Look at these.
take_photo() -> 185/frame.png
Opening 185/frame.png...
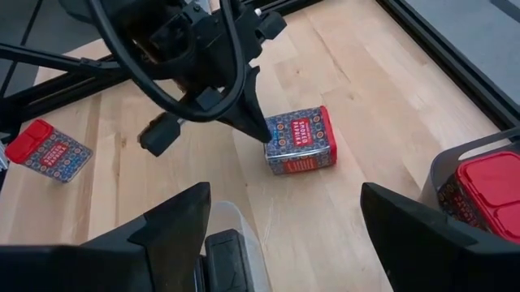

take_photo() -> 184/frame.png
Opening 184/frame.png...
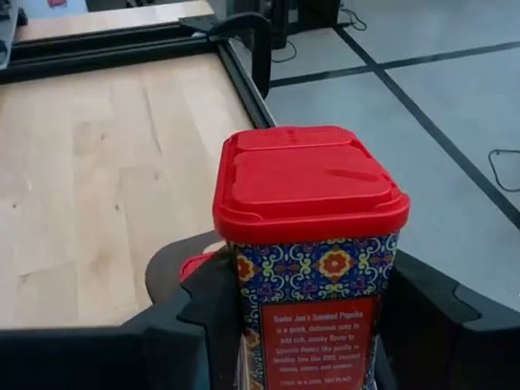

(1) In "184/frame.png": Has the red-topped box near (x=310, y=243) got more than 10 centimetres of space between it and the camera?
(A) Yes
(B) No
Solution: (B) No
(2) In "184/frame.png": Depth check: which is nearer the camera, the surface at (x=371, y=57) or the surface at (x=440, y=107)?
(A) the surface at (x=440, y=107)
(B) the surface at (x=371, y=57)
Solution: (A) the surface at (x=440, y=107)
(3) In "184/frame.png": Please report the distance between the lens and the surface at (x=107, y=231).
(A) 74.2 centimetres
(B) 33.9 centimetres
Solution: (B) 33.9 centimetres
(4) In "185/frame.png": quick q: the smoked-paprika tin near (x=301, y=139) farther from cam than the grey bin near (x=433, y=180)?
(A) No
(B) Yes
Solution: (B) Yes
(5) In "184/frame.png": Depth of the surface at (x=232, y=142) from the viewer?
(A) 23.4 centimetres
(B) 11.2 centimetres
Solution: (B) 11.2 centimetres
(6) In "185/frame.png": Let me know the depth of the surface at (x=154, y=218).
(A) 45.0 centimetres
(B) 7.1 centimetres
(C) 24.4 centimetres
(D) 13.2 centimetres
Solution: (B) 7.1 centimetres
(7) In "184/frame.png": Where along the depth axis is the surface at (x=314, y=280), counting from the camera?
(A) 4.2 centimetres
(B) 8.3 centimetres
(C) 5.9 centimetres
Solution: (B) 8.3 centimetres
